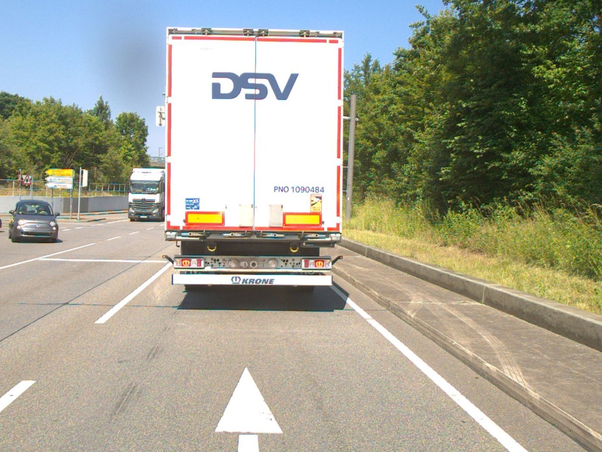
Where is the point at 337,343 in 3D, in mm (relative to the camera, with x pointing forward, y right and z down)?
(8146, 419, 1291)

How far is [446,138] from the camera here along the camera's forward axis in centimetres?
2117

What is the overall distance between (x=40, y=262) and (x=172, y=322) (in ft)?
32.0

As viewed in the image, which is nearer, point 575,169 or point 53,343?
point 53,343

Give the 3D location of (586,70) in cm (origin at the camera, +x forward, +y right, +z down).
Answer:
(1617, 647, -336)

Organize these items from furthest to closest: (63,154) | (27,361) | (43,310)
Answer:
(63,154), (43,310), (27,361)

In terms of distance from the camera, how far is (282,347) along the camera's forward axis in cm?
774

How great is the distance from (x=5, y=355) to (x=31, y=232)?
64.0ft

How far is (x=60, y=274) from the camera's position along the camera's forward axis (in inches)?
593

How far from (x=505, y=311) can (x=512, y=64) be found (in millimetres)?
10970

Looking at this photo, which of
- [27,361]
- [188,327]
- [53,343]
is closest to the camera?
[27,361]

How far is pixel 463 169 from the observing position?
66.8 feet

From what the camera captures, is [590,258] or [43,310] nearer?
[43,310]

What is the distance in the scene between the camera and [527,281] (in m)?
12.0

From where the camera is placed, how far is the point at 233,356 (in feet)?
23.7

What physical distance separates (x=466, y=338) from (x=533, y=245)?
6.08 metres

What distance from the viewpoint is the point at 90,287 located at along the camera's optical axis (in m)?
12.8

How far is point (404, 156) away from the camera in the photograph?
2963 cm

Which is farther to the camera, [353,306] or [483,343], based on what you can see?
[353,306]

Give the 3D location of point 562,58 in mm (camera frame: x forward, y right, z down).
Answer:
(15671, 5748, -3517)

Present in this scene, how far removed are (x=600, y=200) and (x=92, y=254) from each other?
14.4 meters

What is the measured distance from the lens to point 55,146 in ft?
219

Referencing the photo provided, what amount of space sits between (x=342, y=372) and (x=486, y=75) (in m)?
18.6
